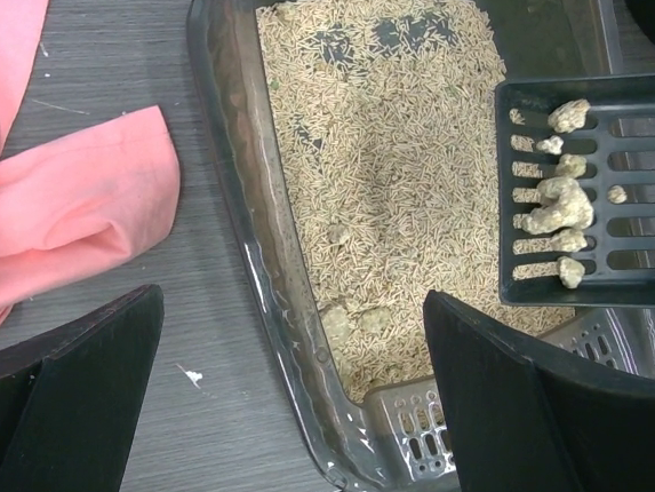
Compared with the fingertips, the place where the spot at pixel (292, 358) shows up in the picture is lower.
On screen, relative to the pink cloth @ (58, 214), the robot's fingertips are lower.
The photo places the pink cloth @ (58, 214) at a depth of 271 mm.
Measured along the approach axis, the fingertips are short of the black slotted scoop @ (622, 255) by 42 mm.
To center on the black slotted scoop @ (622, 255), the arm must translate right.
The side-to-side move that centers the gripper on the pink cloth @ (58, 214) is 144 mm left.
